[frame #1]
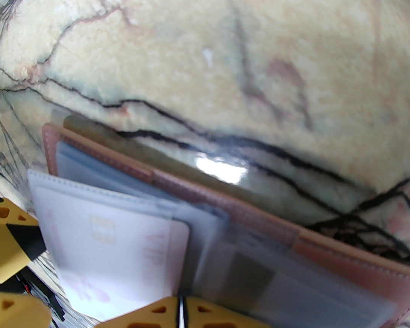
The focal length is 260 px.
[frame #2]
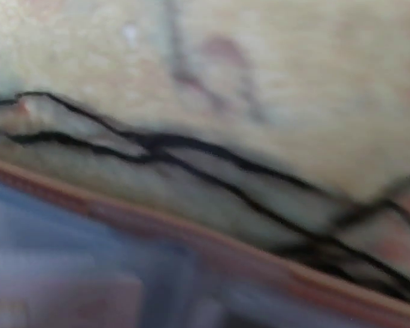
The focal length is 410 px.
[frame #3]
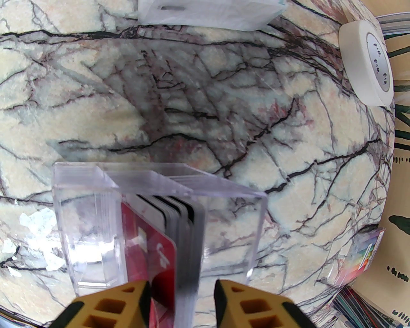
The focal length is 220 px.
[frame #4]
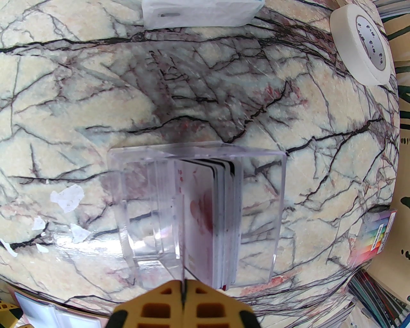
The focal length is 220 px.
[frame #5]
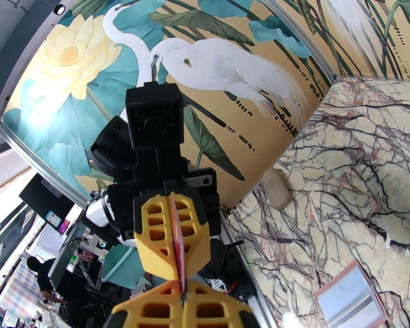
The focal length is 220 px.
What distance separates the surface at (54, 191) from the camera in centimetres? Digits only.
78.9
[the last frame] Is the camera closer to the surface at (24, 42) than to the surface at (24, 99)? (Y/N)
N
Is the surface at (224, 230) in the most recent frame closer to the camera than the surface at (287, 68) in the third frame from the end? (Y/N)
N
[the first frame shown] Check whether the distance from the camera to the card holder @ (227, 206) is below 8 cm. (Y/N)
Y
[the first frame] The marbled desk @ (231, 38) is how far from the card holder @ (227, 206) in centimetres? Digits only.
4.2
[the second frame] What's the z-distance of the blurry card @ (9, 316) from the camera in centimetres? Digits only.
7.0
